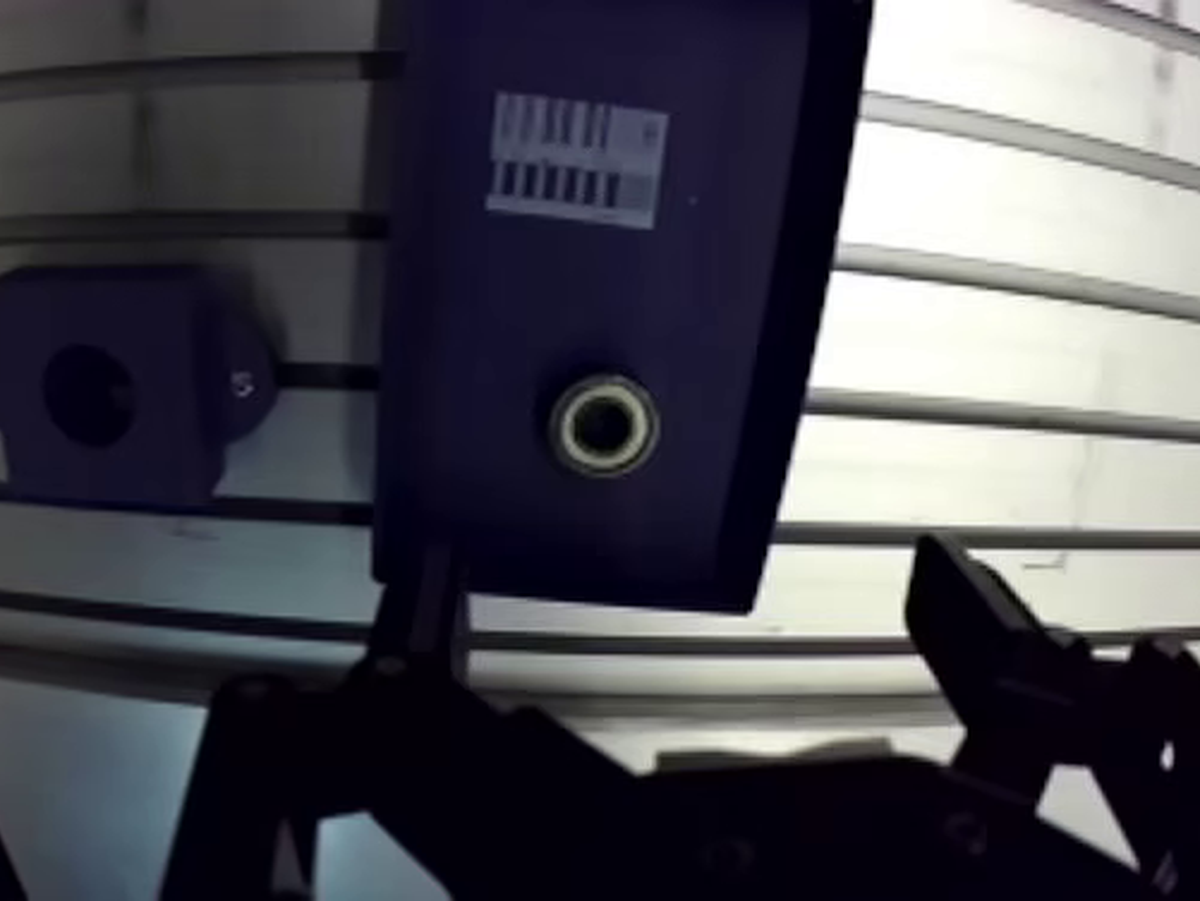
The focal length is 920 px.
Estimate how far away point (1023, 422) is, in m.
0.305
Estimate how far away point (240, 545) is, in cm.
31.9
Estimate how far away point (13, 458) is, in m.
0.278
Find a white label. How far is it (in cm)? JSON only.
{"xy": [578, 152], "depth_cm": 26.0}
